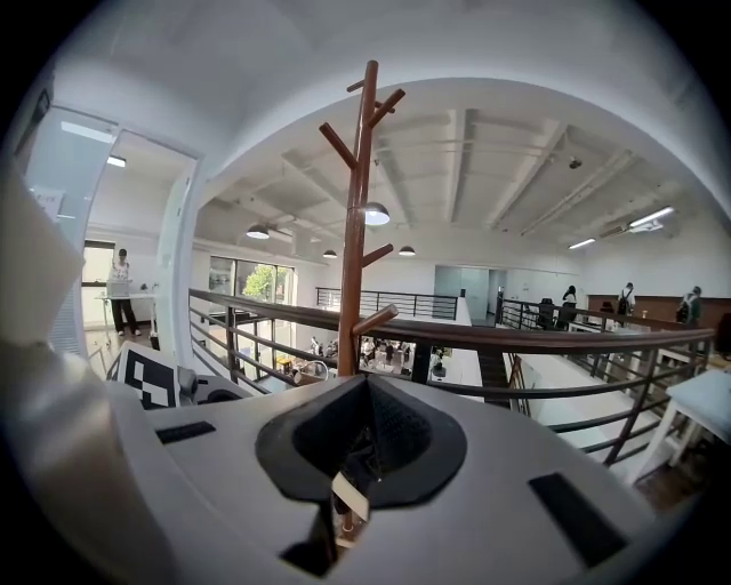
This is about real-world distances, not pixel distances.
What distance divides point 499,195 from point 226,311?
5.660 metres

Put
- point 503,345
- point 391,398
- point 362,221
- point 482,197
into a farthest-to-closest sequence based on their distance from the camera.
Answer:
point 482,197
point 503,345
point 362,221
point 391,398

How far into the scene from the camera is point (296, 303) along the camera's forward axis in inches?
239.49

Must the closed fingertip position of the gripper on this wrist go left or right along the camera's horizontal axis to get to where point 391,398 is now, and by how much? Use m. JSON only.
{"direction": "right", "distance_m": 0.020}

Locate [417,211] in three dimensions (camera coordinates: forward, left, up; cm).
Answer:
(501.7, -151.6, 242.2)

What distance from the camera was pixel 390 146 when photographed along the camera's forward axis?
2449 mm

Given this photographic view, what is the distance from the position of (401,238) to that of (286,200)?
3796 mm

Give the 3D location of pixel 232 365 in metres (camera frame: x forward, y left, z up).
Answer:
(1.137, 1.124, -0.624)

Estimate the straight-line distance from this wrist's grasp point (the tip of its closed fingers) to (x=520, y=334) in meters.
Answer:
0.651

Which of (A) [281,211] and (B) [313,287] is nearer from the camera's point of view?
(A) [281,211]

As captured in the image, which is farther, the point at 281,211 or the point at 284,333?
the point at 284,333

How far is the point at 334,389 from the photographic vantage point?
3.69 inches

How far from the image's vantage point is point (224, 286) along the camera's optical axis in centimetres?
427.1

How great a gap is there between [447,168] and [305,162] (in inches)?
113.48

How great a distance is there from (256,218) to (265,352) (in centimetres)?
453.9

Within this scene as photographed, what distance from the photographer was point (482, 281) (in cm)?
556.8

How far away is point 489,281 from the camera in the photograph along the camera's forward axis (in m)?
5.677

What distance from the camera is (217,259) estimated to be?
12.935ft

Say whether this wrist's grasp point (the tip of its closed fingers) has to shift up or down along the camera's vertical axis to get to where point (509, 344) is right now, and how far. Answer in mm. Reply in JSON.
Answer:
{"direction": "down", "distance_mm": 133}

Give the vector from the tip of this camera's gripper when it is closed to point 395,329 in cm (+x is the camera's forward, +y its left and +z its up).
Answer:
(50.4, -10.4, -9.2)

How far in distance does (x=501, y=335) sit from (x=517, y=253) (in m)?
6.184

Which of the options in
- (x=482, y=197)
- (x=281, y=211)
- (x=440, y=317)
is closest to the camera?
(x=482, y=197)

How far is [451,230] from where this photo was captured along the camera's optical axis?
17.316ft

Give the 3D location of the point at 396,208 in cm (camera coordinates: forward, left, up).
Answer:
(472.0, -81.6, 235.9)

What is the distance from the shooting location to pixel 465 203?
423.6 centimetres

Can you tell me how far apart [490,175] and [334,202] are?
386.7 centimetres

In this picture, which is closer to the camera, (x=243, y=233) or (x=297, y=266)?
(x=243, y=233)
